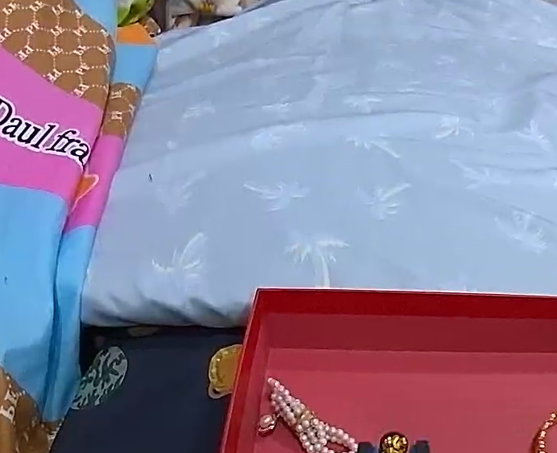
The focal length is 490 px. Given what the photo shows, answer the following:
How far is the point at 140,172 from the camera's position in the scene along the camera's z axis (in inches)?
16.21

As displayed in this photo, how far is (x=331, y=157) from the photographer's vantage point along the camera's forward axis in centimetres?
41.1

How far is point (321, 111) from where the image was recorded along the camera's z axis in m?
0.488

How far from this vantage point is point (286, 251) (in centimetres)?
31.6

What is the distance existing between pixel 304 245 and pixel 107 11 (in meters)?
0.406

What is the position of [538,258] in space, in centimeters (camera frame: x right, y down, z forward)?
(17.3, 1.7, 29.7)

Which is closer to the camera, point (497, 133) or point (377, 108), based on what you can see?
point (497, 133)

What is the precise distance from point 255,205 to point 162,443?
178 mm

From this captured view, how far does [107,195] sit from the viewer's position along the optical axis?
389mm

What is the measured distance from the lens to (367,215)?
34.4 cm

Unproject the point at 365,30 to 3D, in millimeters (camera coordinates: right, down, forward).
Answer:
(124, -326, 757)

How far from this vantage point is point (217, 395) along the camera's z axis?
0.906 feet

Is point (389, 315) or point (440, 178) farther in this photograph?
point (440, 178)

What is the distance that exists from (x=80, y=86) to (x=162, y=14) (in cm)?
50.9

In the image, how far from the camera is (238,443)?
216mm

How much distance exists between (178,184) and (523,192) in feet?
0.907

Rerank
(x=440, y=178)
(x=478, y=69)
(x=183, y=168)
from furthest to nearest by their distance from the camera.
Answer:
(x=478, y=69) → (x=183, y=168) → (x=440, y=178)

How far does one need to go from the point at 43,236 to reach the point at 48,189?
4.7cm

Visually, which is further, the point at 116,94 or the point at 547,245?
the point at 116,94

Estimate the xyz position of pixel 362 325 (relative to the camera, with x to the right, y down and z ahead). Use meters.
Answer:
(0.048, 0.057, 0.276)

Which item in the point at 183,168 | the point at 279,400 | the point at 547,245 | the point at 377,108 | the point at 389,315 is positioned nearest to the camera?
the point at 279,400

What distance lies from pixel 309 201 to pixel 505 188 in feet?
0.524

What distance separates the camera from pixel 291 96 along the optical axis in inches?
20.89
